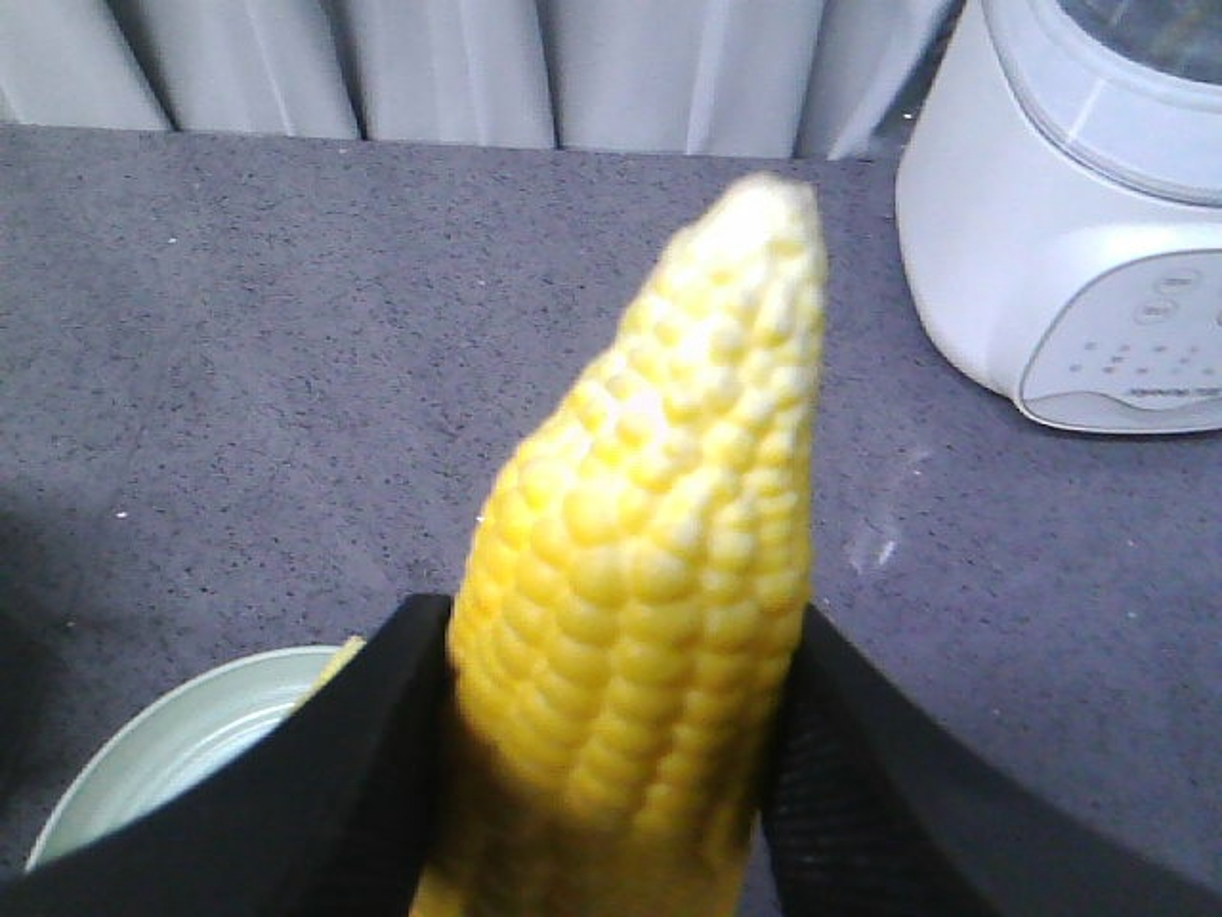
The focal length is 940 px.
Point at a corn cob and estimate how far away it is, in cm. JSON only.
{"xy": [631, 602], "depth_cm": 9.1}
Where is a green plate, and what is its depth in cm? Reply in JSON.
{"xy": [193, 730], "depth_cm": 41.4}
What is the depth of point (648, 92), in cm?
61.2
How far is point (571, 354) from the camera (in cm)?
52.7
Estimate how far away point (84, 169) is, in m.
0.601
